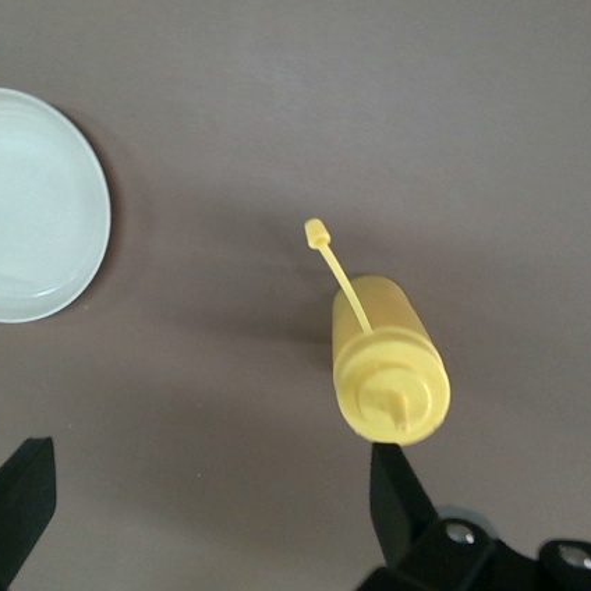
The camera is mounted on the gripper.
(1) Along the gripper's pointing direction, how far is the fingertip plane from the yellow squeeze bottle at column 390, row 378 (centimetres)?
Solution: 12.3
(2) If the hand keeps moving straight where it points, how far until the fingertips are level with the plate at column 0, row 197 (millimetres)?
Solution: 320
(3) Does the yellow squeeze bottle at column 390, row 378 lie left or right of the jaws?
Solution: right
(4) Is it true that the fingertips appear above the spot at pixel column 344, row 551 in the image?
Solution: yes
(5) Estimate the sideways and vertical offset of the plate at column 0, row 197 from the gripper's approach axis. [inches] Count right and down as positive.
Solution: [-8.2, -3.0]
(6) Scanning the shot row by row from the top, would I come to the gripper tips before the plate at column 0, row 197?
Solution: no
